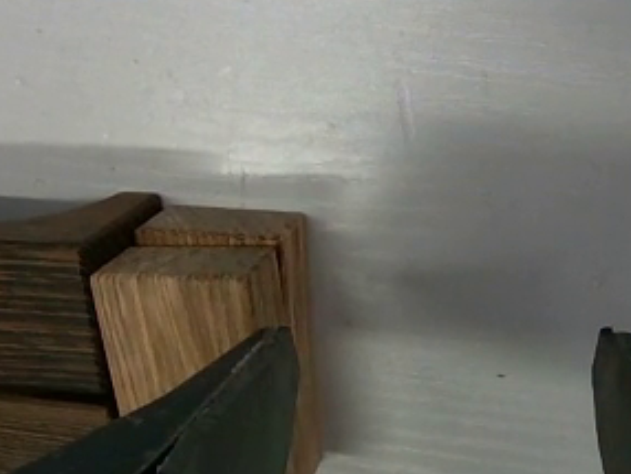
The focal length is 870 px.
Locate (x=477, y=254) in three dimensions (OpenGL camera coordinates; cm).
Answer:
(3.1, -0.3, -16.4)

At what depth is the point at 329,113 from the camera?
0.163 metres

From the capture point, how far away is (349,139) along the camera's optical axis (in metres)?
0.164

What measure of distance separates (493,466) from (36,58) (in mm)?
123

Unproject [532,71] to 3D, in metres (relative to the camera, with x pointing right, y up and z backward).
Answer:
(0.038, 0.029, -0.149)

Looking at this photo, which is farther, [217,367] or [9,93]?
[9,93]

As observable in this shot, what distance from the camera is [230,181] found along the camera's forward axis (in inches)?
6.88

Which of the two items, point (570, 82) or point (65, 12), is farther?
point (65, 12)

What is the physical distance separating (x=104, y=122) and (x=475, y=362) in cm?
8.8

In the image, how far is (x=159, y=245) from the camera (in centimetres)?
16.5

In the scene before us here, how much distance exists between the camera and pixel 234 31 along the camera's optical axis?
163 millimetres

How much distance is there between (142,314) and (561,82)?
8.3 centimetres

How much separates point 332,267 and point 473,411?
0.041 meters

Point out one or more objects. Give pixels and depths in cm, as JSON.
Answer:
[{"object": "tower", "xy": [7, 342], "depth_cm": 16.7}]

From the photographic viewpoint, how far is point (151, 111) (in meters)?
0.174

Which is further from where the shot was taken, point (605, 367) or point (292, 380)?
point (292, 380)

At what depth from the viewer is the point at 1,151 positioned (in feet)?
0.618

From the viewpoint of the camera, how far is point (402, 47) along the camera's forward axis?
15.5cm
